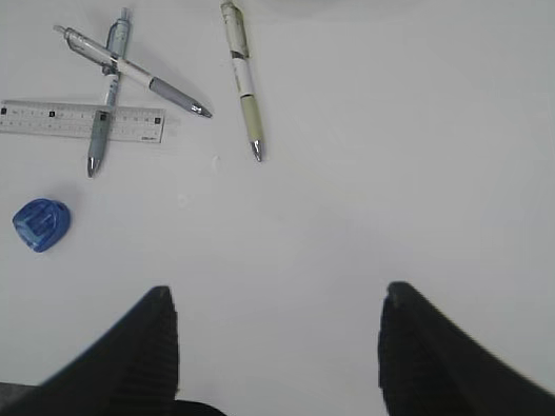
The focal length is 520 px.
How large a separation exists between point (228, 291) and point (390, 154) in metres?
0.168

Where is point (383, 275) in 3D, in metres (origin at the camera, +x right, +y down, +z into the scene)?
(0.082, 0.052, 0.398)

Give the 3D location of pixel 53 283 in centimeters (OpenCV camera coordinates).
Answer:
(-18.7, 6.3, 43.7)

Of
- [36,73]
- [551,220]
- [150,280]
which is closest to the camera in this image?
[551,220]

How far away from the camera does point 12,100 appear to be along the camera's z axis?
0.461 meters

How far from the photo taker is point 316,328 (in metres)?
0.402

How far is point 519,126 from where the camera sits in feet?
1.295

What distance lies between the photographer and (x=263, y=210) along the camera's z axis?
0.417m

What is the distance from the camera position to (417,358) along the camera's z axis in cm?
9.4

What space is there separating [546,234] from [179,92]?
0.306 m

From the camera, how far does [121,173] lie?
1.437 feet

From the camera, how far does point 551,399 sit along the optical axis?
7.5 centimetres

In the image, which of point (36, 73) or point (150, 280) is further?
point (36, 73)

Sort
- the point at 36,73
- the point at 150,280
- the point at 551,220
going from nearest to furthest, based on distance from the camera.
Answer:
the point at 551,220, the point at 150,280, the point at 36,73

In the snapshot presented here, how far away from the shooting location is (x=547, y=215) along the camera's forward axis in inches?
15.18

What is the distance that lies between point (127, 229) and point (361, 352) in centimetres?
21.2

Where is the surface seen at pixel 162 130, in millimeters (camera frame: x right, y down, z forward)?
(-97, -66, 436)

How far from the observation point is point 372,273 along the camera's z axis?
400 mm

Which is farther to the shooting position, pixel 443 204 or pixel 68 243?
pixel 68 243

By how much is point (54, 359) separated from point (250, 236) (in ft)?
0.622

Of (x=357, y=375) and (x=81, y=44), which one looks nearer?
(x=357, y=375)

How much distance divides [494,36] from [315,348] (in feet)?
0.921

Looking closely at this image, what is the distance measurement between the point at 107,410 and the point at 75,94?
16.72 inches
